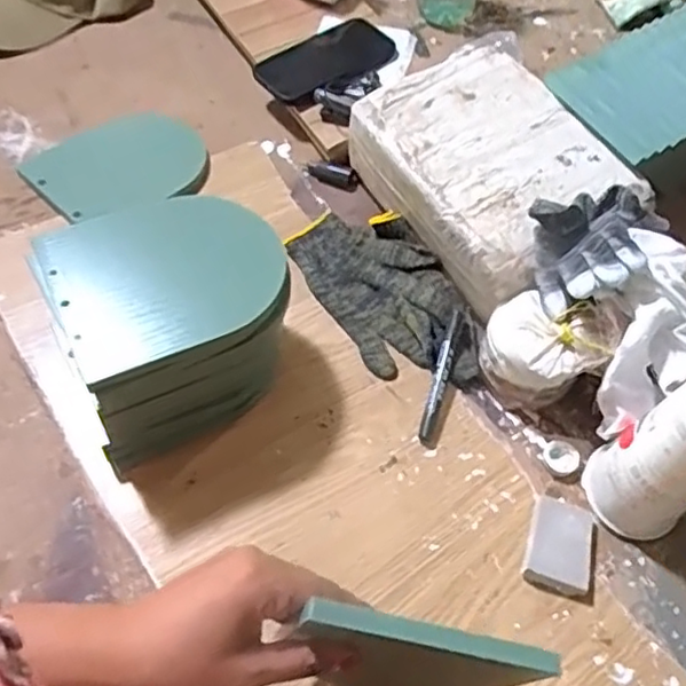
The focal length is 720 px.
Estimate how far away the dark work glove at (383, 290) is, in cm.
70.8
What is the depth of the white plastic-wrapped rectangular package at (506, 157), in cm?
73.8
